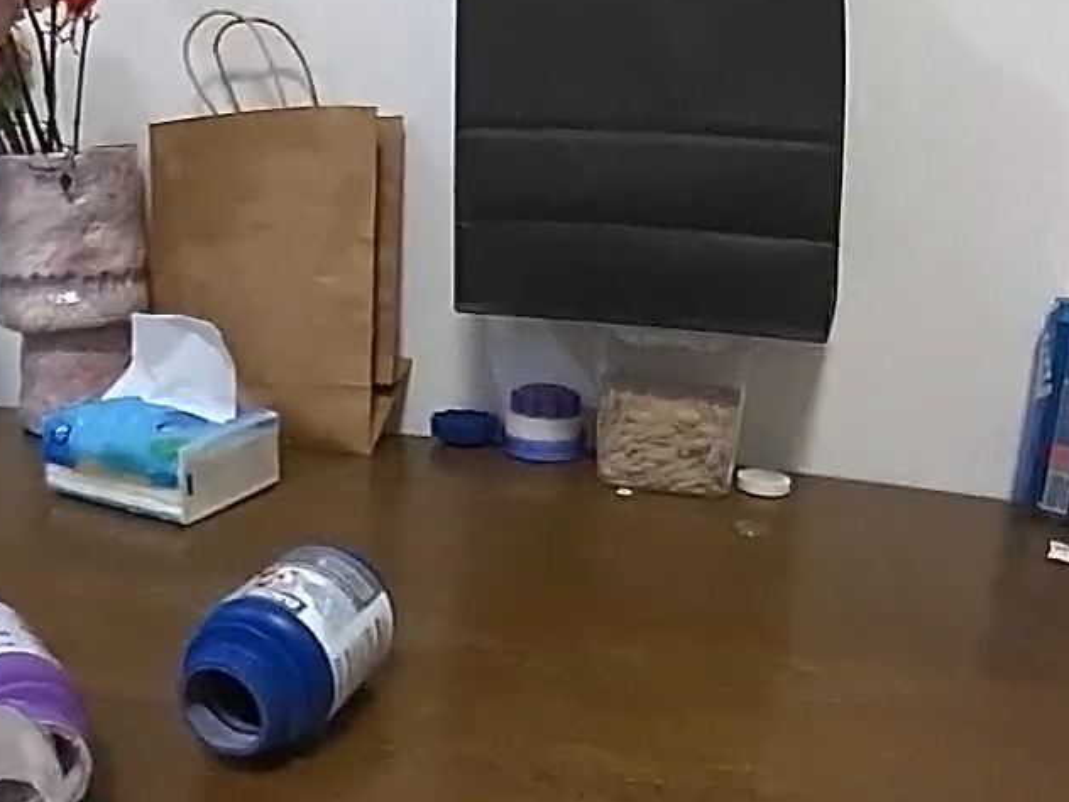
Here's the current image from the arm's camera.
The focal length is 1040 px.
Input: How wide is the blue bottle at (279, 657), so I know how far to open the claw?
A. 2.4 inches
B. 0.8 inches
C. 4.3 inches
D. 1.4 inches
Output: A. 2.4 inches
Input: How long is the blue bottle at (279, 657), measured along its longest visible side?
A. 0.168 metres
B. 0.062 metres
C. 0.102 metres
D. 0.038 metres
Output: C. 0.102 metres
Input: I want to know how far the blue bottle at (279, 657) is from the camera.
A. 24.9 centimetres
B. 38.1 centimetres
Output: B. 38.1 centimetres
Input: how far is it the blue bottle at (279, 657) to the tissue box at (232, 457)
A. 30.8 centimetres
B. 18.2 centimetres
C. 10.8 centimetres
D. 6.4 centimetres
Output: A. 30.8 centimetres
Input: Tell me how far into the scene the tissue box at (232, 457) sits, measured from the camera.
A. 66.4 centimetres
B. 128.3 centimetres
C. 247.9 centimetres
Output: A. 66.4 centimetres
